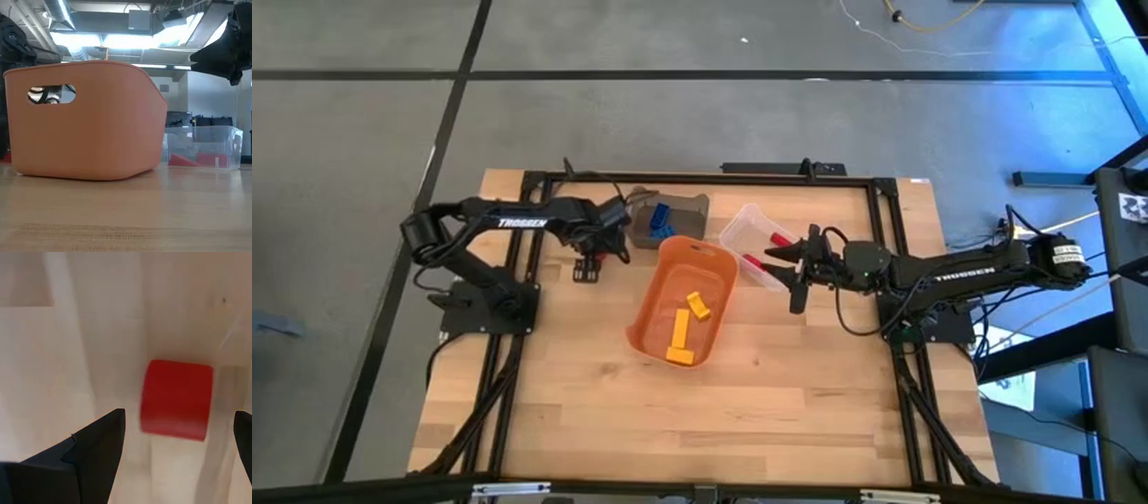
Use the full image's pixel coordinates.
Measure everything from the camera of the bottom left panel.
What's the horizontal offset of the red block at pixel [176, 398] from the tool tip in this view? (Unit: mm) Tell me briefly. Roughly 2 mm to the left for the red block at pixel [176, 398].
